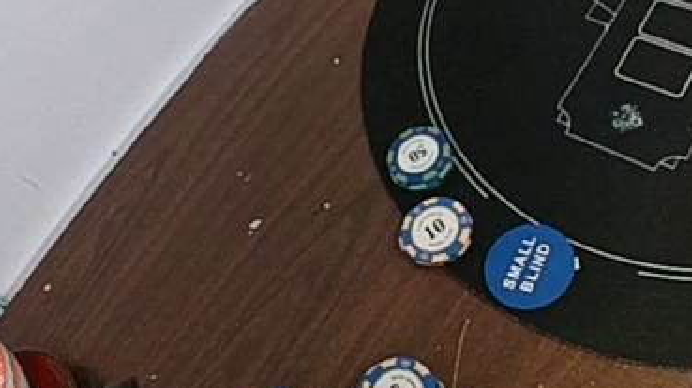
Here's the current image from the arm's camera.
Measured across, the blue button at (529, 259) comes to five centimetres.
For the teal poker chip at (421, 150), the width is four centimetres.
The distance from the camera to the teal poker chip at (421, 150) is thirty-eight centimetres.
